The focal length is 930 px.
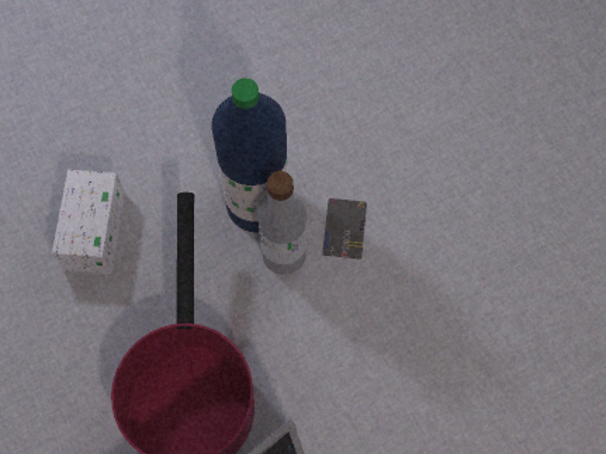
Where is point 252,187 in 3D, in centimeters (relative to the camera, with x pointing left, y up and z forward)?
(6.3, 4.9, 115.2)

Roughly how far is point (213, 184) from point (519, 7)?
0.546m

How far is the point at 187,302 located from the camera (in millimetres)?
1148

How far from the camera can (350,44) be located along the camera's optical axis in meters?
1.406

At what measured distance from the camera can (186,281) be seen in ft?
3.782

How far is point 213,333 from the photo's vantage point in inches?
45.15

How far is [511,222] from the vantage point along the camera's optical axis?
129.6cm

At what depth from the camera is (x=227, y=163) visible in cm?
111.2

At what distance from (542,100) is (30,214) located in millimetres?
755

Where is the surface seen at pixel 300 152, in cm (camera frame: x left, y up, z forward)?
(0.4, 10.7, 133.7)

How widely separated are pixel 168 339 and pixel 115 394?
0.099 meters

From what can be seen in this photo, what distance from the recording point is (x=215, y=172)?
4.348ft

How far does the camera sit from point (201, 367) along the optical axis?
121.4 cm

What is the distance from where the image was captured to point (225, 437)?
1180mm

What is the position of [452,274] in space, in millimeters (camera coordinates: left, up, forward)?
(-200, -64, 1267)
